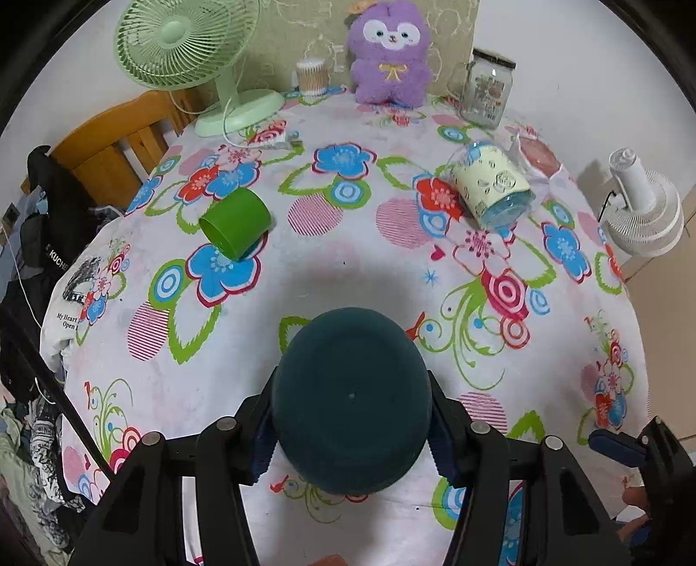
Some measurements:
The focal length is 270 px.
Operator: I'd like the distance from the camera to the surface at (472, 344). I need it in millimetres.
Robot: It's roughly 191 mm from the lens.
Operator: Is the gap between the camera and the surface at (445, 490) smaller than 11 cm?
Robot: nope
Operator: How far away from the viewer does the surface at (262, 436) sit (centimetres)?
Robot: 7.6 cm.
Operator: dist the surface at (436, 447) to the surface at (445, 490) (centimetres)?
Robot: About 10.8 cm apart.
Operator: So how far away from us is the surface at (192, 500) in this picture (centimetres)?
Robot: That's 13.8 cm.
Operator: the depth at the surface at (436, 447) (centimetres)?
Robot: About 8.2 cm from the camera.
